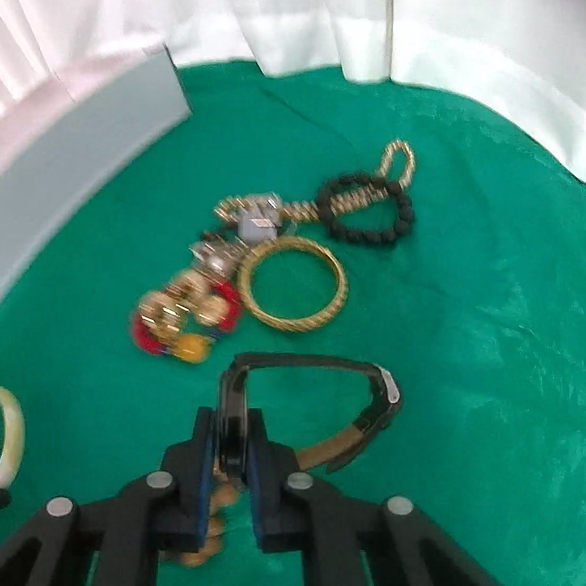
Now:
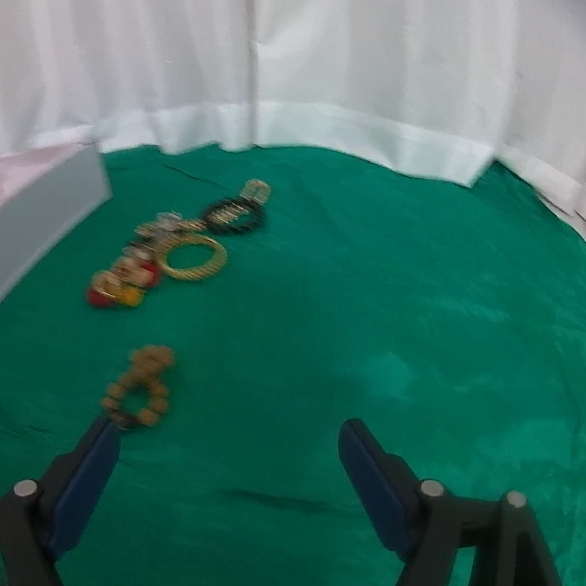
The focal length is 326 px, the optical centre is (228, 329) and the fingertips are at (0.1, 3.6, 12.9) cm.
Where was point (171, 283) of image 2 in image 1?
[256, 327]
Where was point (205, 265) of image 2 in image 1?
[309, 313]
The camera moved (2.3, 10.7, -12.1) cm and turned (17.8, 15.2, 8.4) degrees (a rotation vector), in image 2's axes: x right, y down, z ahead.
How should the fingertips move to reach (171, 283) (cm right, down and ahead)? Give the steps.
Match in image 1: (256, 327)
Lens distortion: small
Corrected for the turn = (256, 327) rotated by (-17.8, -15.2, -8.4) degrees = (175, 435)
Shift in y = 435 - 283 = 152 px
Pixels from centre = 435 - 329 = 106 px
Depth = (focal length * move down - pixels from centre * move ahead) / shift = (326 * 10.7 - 106 * (-12.1)) / 152 = (3488.2 - (-1282.6)) / 152 = 4770.8 / 152 = 31.4 cm
Right of the camera = (x - centre x) * depth / focal length = (171 - 228) * 31.4 / 326 = -5.5 cm
Down from the camera = (y - centre y) * depth / focal length = (283 - 329) * 31.4 / 326 = -4.4 cm
From the fingertips = (right, down, depth) - fingertips = (-5.5, -4.4, 31.4) - (0.1, 3.6, 12.9) = (-5.6, -8.0, 18.5) cm
Would the fingertips close on that exact spot? no
